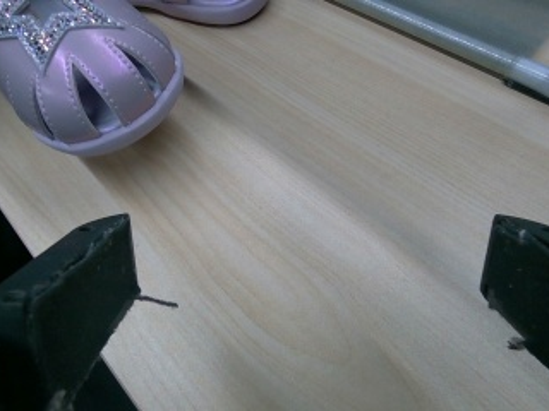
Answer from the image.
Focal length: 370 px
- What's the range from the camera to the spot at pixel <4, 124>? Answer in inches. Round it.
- 8 inches
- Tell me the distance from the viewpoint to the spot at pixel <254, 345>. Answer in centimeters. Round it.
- 13 centimeters
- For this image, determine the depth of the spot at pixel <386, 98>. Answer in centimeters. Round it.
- 19 centimeters
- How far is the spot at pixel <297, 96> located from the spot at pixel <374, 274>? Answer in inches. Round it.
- 4 inches
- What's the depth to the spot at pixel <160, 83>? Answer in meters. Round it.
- 0.15 meters
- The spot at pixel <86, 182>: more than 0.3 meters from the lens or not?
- no
